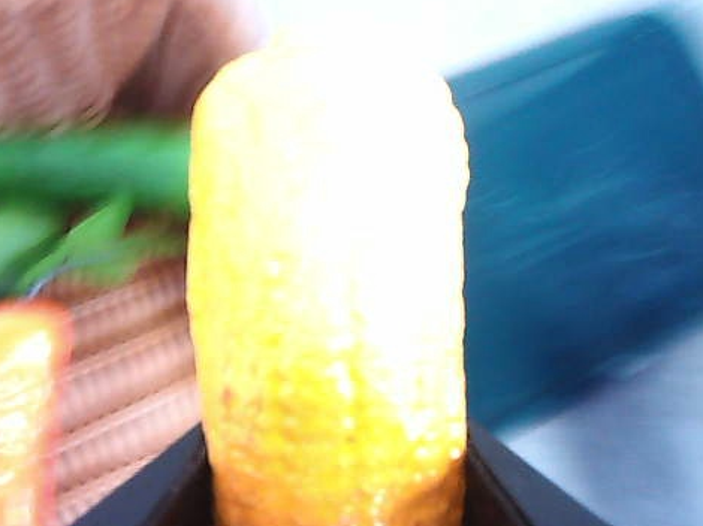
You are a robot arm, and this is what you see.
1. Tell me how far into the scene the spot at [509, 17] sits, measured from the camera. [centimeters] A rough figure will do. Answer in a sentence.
Seen from the camera, the spot at [509, 17] lies at a depth of 38 cm.
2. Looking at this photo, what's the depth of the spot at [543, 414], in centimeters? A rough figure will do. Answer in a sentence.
Along the camera's viewing axis, the spot at [543, 414] is 33 cm out.
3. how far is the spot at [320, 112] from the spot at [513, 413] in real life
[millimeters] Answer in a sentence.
As the crow flies, the spot at [513, 413] to the spot at [320, 112] is 266 mm.
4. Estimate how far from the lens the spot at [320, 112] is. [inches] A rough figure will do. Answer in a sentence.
Along the camera's viewing axis, the spot at [320, 112] is 3 in out.
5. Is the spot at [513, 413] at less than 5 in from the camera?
No.
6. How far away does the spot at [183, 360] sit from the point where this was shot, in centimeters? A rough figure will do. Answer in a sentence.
The distance between the lens and the spot at [183, 360] is 28 cm.
